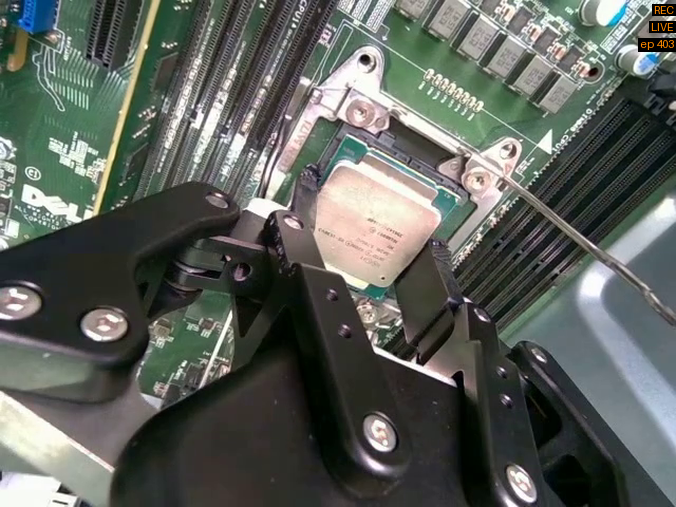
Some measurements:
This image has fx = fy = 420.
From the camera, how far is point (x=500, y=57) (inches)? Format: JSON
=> {"estimate_in": 4.6}
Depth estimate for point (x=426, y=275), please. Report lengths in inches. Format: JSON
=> {"estimate_in": 5.6}
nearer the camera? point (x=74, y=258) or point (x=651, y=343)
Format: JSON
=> {"estimate": "point (x=74, y=258)"}
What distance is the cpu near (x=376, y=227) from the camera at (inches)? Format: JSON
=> {"estimate_in": 5.7}
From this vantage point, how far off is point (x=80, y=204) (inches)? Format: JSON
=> {"estimate_in": 6.0}
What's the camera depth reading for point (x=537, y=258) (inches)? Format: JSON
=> {"estimate_in": 6.5}
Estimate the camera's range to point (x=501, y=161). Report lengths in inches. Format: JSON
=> {"estimate_in": 5.6}
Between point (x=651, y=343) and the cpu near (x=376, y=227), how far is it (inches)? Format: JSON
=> {"estimate_in": 4.0}
